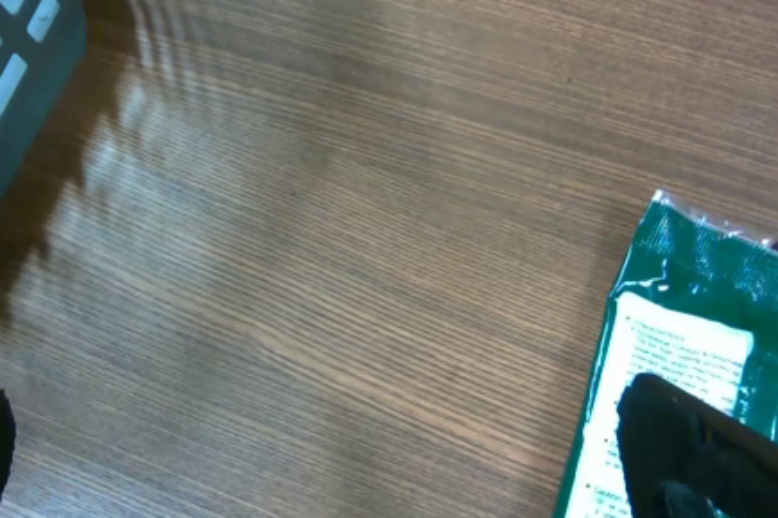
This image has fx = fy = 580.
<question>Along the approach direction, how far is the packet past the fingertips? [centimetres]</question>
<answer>12.0 centimetres or so.</answer>
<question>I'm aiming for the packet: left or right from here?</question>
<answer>Going by the photo, right.</answer>
